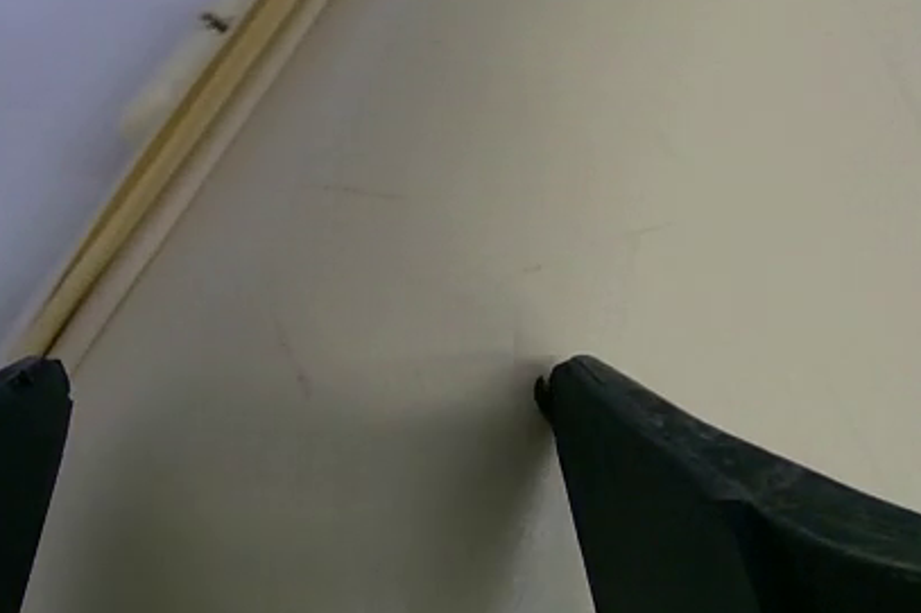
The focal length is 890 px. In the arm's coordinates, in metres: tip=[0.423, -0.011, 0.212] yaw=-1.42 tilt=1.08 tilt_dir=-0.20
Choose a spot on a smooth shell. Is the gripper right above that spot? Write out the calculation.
Smooth shell: at (560, 166)
Where the gripper would land: (287, 360)
Error right in the image ≈ 0.053 m
Error up in the image ≈ 0.036 m
Image right, in the arm's axes = (cos(yaw), sin(yaw)) = (cos(-1.42), sin(-1.42)) = (0.150, -0.989)
Image up, in the arm's axes = (-sin(yaw), cos(yaw)) = (0.989, 0.150)
Move = error right * image right + error up * image up = 0.053 * (0.150, -0.989) + 0.036 * (0.989, 0.150) = (0.044, -0.047) m
Target = tip + move = (0.423, -0.011) + (0.044, -0.047) = (0.467, -0.058) m
Length of the move = sqrt(0.044^2 + (-0.047)^2) = 0.064 m
Lined up (within 0.02 m)? 0.064 >= 0.02, so no
